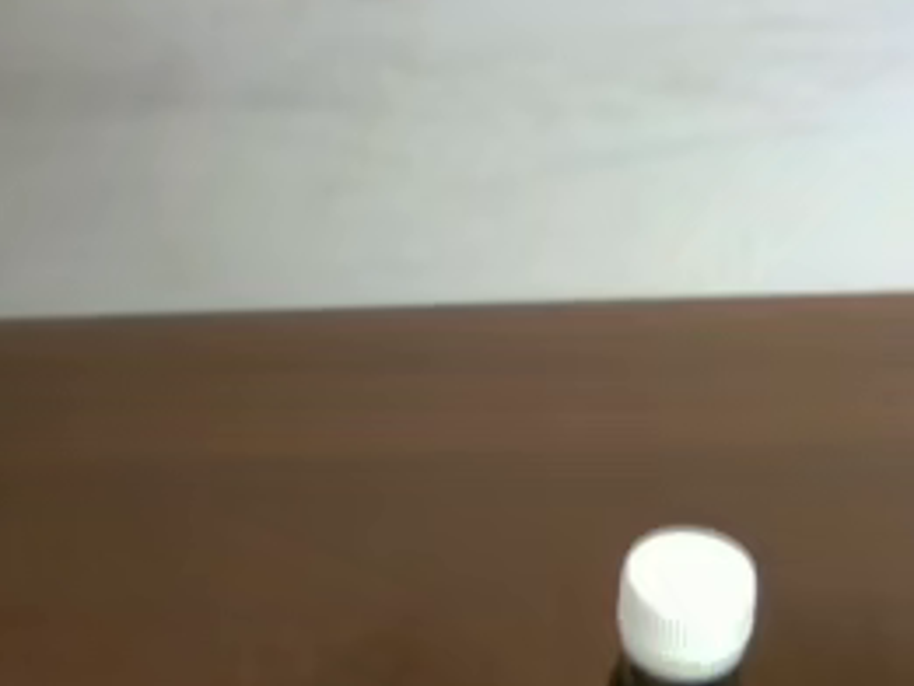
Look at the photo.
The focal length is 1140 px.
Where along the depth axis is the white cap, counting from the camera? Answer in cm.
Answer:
Maybe 25.6cm.
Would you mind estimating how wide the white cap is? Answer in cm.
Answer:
roughly 3.0cm
